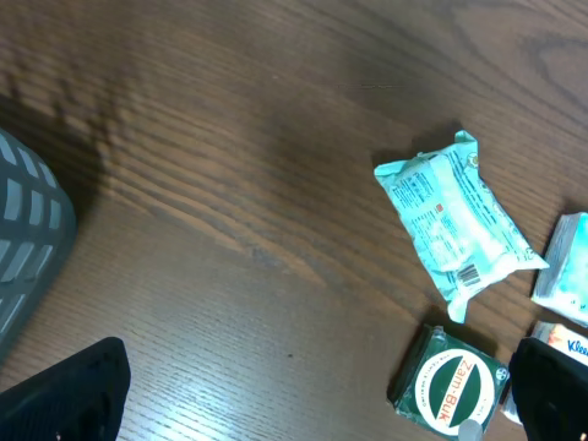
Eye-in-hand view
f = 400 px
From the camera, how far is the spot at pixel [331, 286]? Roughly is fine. The depth is 12 in.
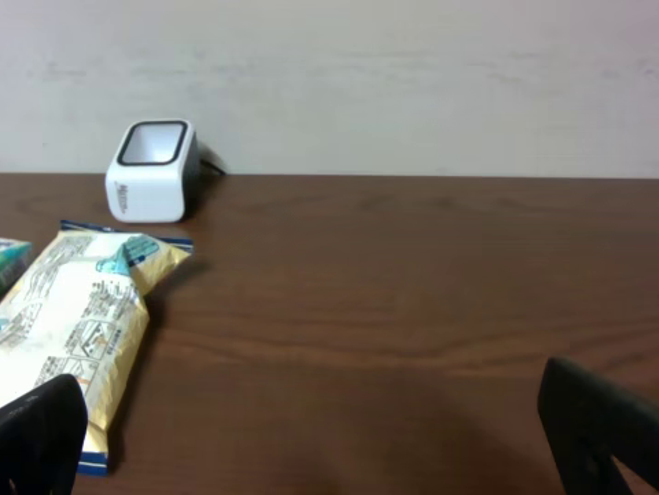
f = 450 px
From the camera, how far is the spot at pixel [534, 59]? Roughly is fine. The depth is 21 in.
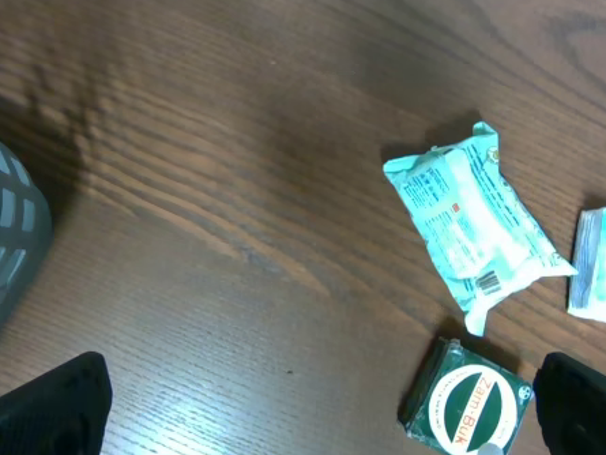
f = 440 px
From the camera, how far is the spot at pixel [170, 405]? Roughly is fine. The depth is 11 in.
